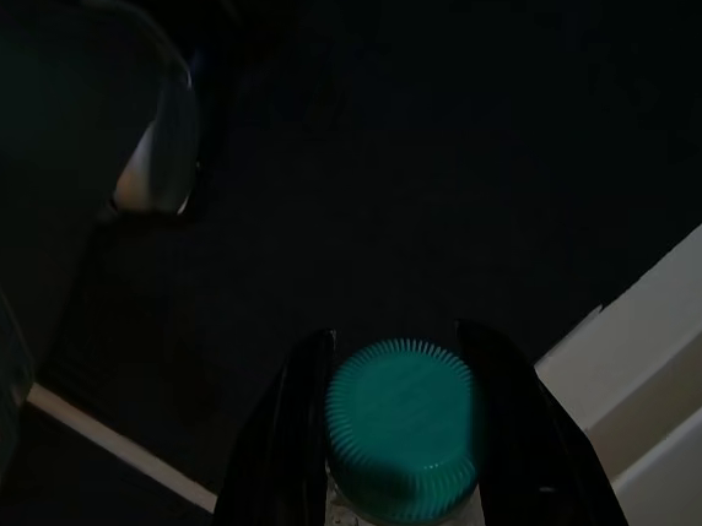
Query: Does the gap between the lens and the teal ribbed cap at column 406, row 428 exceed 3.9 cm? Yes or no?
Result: Yes.
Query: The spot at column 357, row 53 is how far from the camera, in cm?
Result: 50.7 cm.
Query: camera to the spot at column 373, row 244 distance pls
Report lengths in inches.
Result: 22.4 in.
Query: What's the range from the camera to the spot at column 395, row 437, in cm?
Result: 7.8 cm.
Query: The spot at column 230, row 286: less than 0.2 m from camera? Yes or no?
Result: No.
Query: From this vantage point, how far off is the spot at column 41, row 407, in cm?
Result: 61.2 cm.
